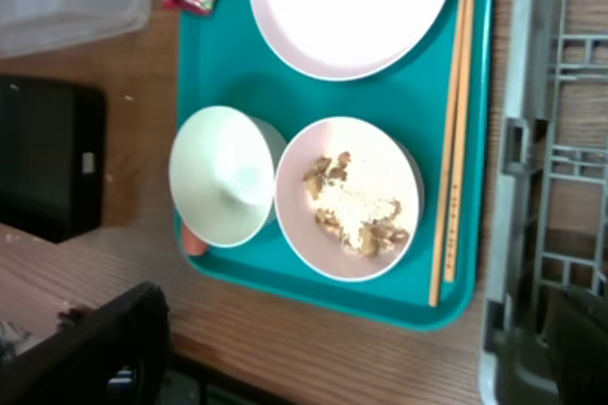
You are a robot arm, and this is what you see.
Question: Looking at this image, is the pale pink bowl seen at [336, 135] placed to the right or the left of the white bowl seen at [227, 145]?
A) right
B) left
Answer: A

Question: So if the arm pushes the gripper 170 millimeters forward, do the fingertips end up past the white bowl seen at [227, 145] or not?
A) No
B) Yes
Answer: A

